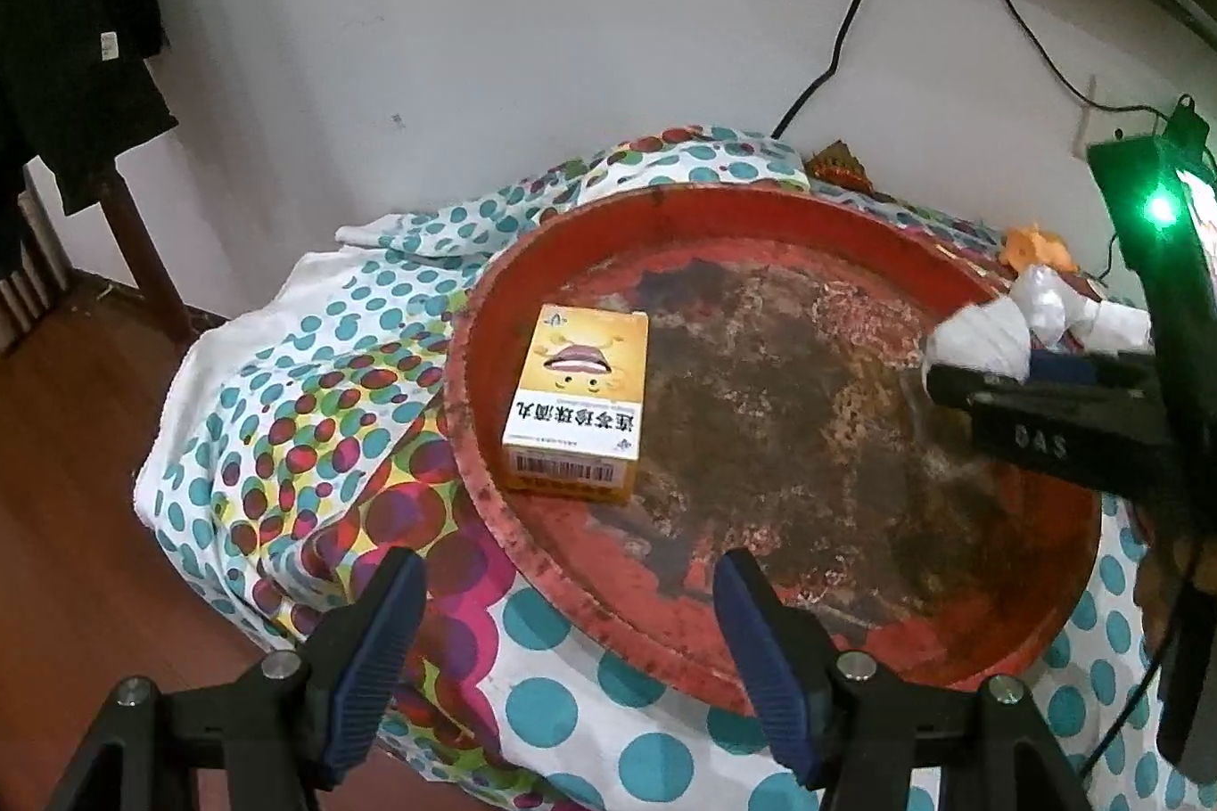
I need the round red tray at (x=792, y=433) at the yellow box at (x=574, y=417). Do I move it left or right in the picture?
left
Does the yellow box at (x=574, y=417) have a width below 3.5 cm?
no
